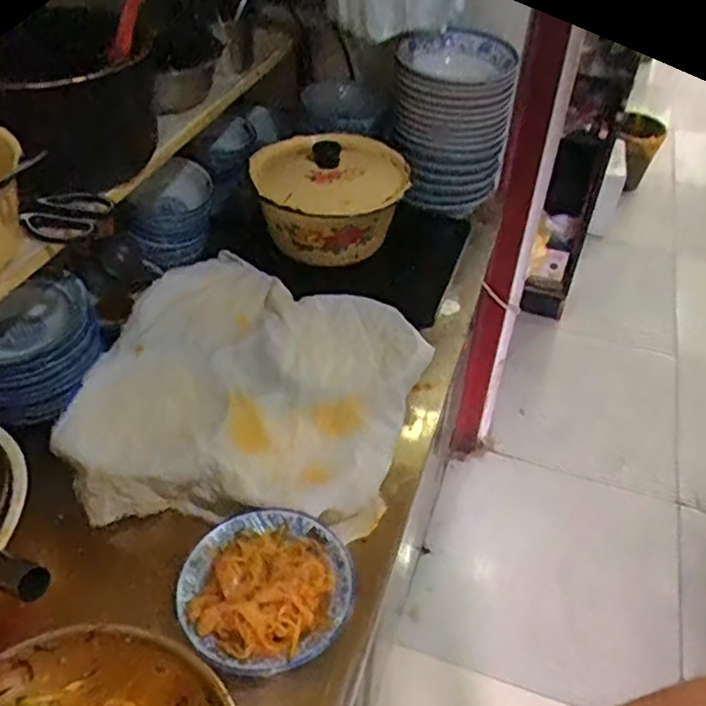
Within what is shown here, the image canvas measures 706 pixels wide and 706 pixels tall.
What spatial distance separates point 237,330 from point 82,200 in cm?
24.7

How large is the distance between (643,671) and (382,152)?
4.646 feet

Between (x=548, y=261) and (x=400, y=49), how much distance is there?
3.309 feet

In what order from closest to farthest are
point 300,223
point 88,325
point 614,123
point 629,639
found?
point 88,325, point 300,223, point 614,123, point 629,639

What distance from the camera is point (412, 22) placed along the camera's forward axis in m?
0.95

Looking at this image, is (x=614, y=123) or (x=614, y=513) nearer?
(x=614, y=123)

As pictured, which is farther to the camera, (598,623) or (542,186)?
(598,623)

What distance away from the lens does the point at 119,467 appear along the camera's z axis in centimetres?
73.8

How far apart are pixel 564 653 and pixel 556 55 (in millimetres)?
1344

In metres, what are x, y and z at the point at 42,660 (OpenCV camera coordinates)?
(-0.213, 0.210, 0.459)

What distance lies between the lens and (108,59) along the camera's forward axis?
67.4 cm

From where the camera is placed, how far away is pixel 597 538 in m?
1.76

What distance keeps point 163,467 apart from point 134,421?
0.09 metres

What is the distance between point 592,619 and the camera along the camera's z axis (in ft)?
5.54

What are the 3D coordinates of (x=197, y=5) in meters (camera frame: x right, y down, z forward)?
(-0.206, -0.461, 0.890)

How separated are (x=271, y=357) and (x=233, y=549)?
0.887 feet

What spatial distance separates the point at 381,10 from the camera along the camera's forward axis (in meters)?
0.93

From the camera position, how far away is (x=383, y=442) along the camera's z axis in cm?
80.5

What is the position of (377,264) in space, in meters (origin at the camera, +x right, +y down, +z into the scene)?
(0.041, -0.151, 1.138)

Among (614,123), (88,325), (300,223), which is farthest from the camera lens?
(614,123)

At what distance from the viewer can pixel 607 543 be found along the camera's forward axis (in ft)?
5.73

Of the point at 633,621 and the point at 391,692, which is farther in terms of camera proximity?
the point at 633,621

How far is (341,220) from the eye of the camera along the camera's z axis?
935mm
